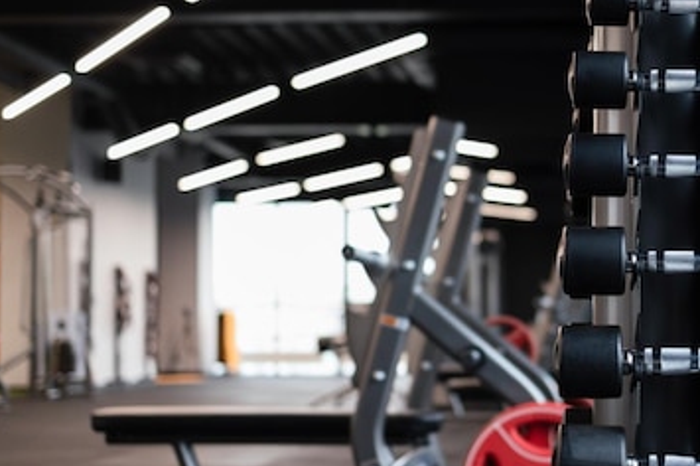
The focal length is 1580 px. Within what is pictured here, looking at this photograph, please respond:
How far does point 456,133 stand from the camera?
4837mm

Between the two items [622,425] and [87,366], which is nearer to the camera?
[622,425]

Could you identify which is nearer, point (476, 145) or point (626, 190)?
point (626, 190)

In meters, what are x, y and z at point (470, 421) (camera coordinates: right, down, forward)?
(0.87, 1.36, 11.37)

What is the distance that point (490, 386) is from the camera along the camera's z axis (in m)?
5.14

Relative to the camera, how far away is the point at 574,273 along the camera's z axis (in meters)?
2.73

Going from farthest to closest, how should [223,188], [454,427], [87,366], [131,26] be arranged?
[223,188] > [87,366] > [454,427] > [131,26]

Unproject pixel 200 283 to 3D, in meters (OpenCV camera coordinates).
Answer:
(-1.82, 0.61, 19.36)

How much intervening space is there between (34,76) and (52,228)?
1596 mm

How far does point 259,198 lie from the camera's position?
21.5m

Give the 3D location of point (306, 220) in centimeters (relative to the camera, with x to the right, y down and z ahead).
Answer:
(-60, -18, 2198)

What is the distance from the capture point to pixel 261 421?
5.07 meters

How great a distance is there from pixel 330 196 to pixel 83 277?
24.0ft

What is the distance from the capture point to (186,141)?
18197 mm

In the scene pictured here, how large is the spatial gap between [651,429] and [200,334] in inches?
644

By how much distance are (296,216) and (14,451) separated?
13184 mm

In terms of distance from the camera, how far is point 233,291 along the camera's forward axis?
21992 millimetres

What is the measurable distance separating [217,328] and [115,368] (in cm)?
490

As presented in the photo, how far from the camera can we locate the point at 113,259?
16.6 m

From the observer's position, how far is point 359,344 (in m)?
5.19

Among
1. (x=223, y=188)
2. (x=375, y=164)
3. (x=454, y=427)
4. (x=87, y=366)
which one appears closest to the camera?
(x=454, y=427)

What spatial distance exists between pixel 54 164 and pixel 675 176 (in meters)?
12.3
